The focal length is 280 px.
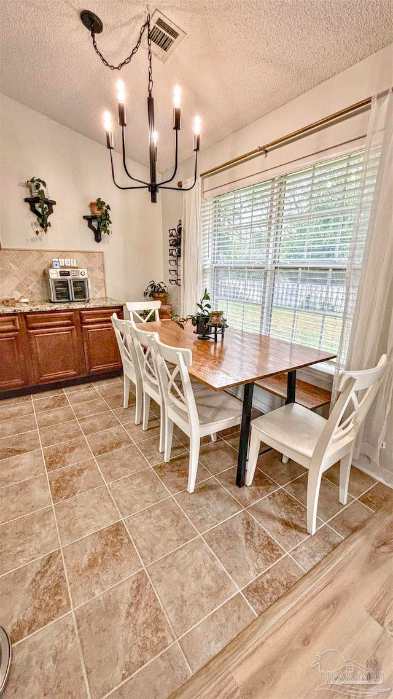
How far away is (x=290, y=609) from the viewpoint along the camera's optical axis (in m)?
1.16

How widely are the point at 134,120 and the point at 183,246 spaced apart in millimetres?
1270

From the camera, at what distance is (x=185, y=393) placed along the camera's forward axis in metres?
1.52

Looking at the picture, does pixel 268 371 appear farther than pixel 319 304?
No

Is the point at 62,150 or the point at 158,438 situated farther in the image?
the point at 62,150

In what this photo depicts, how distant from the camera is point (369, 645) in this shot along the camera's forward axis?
3.42ft

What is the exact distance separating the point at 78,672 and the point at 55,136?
422 cm

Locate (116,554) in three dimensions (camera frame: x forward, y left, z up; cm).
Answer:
(138, 39, -101)

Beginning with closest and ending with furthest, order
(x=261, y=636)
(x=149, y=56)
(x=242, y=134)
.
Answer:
1. (x=261, y=636)
2. (x=149, y=56)
3. (x=242, y=134)

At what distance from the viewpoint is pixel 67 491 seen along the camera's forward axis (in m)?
1.75

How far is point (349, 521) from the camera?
1.56 m

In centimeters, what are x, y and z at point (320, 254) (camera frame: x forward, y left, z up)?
(211, -94, 71)

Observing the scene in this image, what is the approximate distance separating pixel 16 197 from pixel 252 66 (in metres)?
2.57

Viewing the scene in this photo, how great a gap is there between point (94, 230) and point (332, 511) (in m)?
3.68

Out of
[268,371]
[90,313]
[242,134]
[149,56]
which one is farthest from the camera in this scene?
[90,313]

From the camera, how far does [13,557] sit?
1.36 meters

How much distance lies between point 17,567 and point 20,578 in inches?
2.4

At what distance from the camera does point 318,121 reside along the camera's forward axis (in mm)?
1856

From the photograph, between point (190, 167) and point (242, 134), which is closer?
point (242, 134)

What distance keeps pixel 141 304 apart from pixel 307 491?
7.37 feet

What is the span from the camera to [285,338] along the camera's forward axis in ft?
8.16

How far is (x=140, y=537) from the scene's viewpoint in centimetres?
146

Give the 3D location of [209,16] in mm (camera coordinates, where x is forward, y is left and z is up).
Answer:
(1640, -77, 1953)
